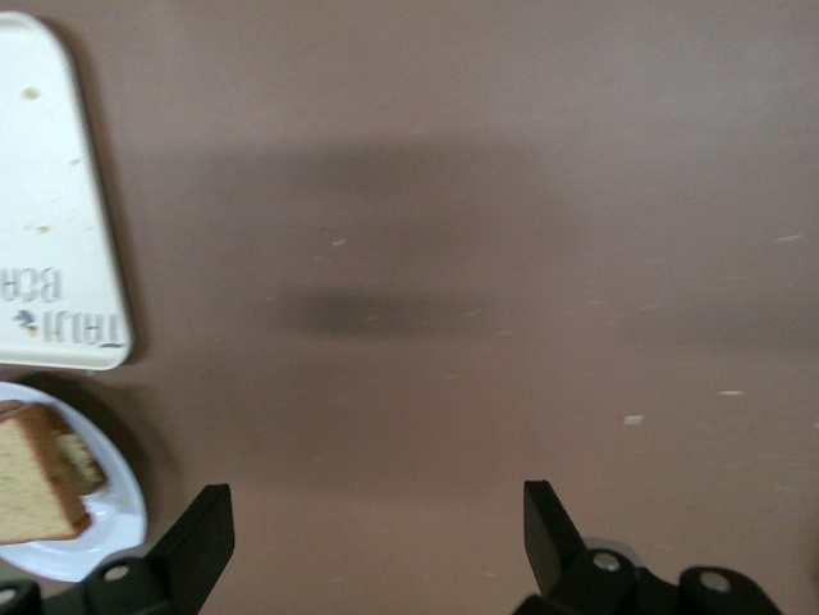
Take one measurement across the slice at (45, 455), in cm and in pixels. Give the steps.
Physical span ≈ 10.8 cm
Endpoints: (45, 406), (45, 538)
Span in the image = 538 - 406 = 132 px
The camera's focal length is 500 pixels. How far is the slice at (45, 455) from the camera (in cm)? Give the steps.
Depth = focal length · physical span / span in the image = 500 · 10.8 / 132 = 40.9 cm
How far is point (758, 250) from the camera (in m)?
0.30
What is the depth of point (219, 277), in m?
0.38
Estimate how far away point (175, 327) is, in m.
0.40
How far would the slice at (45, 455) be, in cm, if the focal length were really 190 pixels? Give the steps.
Depth = focal length · physical span / span in the image = 190 · 10.8 / 132 = 15.5 cm
